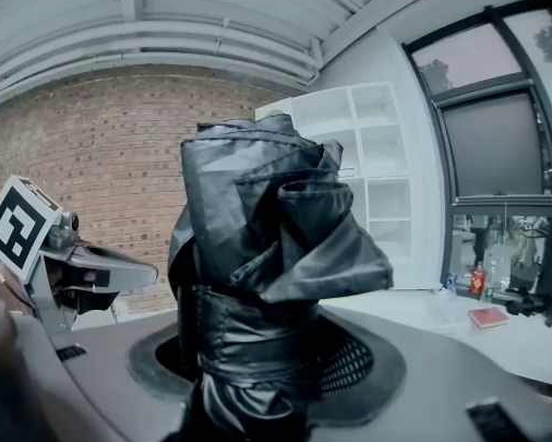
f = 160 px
Q: Work out how far the spot at pixel [361, 189] is from the camera's viewpoint.
A: ~39.7 inches
Q: Estimate the distance from the camera to the spot at pixel [406, 150].
A: ~31.4 inches
Q: what is distance of the spot at pixel [160, 112] to the camera
A: ~40.3 inches
Q: The spot at pixel [396, 120] is how far from the camera?
A: ~32.0 inches
Q: How far apart are the spot at pixel [361, 189] and the spot at pixel [403, 257] in real space, point to point?
A: ~20.0 inches
